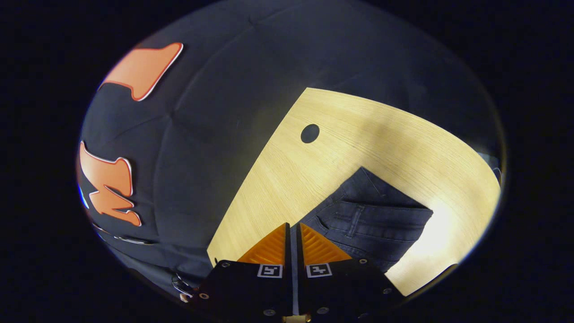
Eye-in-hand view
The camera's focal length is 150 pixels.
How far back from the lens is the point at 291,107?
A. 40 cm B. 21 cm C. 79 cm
A
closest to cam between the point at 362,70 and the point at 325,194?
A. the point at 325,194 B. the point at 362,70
A
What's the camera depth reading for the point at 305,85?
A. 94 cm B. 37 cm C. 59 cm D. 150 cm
B
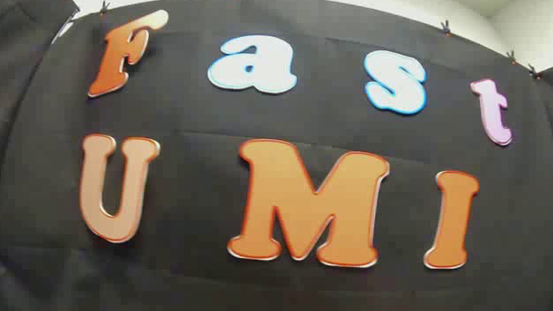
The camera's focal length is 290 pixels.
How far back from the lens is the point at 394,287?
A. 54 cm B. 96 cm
A
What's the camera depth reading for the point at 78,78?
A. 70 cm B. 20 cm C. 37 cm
A
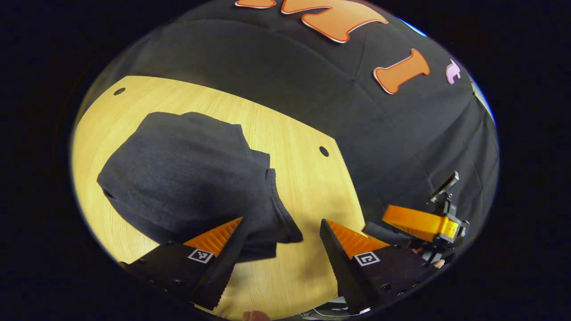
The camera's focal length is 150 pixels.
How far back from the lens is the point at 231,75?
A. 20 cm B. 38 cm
B
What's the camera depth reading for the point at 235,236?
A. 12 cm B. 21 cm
A
